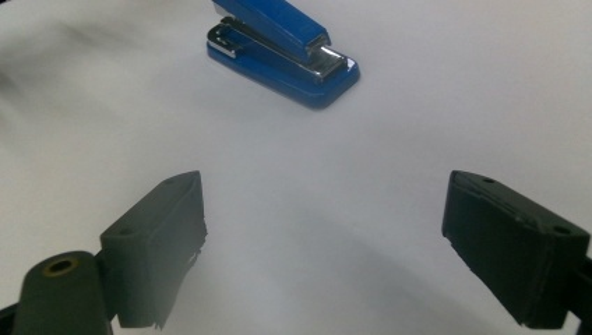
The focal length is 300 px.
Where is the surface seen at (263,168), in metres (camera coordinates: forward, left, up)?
(0.180, 0.019, -0.001)

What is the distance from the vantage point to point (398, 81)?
8.24 inches

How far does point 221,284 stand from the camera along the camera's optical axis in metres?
0.14

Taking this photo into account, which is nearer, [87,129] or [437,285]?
[437,285]

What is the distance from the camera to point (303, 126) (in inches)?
7.71

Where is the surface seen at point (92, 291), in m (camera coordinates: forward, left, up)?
(0.054, 0.036, -0.022)

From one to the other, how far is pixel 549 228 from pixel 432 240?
8.1 centimetres

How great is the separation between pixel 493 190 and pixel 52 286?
101mm

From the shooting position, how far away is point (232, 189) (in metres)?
0.17

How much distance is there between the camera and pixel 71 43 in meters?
0.31

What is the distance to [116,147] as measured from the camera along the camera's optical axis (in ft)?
0.68

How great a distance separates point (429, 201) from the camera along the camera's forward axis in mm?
153

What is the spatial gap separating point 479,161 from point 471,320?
83 millimetres

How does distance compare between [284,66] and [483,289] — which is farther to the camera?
[284,66]

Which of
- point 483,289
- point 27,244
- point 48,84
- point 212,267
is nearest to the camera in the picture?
point 483,289

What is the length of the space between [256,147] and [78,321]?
148 mm

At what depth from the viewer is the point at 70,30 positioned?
1.095ft

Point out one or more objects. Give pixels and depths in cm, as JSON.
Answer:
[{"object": "stapler", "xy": [279, 48], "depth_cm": 21.0}]
